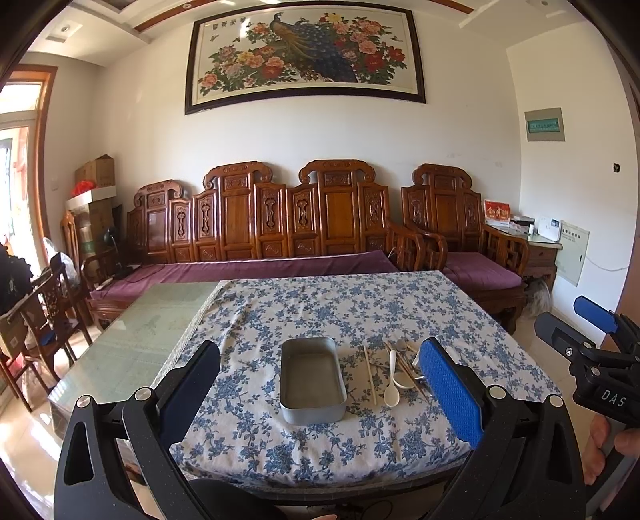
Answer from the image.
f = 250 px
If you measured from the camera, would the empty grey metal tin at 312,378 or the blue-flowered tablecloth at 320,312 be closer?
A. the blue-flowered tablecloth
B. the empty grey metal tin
B
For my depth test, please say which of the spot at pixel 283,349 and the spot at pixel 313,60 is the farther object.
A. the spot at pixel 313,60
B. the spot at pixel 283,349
A
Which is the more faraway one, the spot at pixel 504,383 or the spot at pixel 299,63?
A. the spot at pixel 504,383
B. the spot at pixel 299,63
B
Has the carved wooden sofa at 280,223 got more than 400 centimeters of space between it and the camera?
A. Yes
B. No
B
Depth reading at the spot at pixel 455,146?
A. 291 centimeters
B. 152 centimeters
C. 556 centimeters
B
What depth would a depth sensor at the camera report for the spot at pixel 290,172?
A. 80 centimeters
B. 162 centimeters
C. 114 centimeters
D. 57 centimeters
B
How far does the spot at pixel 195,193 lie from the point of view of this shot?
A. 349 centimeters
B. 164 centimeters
B
